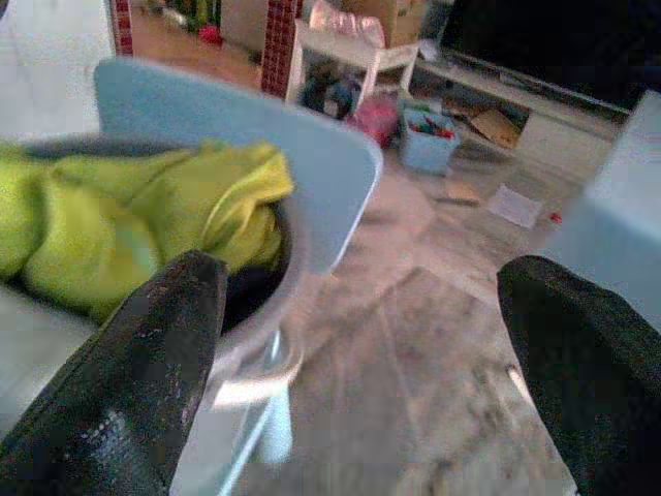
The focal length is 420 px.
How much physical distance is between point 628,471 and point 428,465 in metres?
0.857

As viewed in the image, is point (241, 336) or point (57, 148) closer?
point (241, 336)

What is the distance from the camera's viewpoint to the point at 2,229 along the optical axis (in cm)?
27.8

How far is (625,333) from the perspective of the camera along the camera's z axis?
66 millimetres

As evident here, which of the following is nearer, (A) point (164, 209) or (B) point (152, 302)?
(B) point (152, 302)

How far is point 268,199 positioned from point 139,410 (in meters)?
0.321

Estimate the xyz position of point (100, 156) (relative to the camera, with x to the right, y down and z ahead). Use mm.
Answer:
(-239, -92, 431)

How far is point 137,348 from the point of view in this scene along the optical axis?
0.208 ft

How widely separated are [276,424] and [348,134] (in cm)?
51.1

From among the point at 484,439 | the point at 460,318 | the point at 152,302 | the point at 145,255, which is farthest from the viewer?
the point at 460,318

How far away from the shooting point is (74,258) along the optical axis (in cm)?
29.4

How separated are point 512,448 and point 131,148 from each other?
892 millimetres

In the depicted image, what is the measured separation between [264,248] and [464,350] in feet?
2.696

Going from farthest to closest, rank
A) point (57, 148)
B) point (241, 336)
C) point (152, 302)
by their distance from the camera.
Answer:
point (57, 148)
point (241, 336)
point (152, 302)

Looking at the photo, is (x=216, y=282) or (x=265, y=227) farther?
(x=265, y=227)

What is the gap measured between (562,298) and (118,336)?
0.253 feet

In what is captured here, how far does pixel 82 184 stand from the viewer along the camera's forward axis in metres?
0.348

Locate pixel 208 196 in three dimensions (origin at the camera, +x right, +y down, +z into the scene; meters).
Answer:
(-0.102, -0.040, 0.347)

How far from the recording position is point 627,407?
0.063 m

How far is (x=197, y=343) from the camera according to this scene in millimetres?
81

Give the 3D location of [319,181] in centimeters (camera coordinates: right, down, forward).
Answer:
(-1.3, -6.9, 45.1)

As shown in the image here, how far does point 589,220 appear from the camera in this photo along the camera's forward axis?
170mm

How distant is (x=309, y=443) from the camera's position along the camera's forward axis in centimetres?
80.4
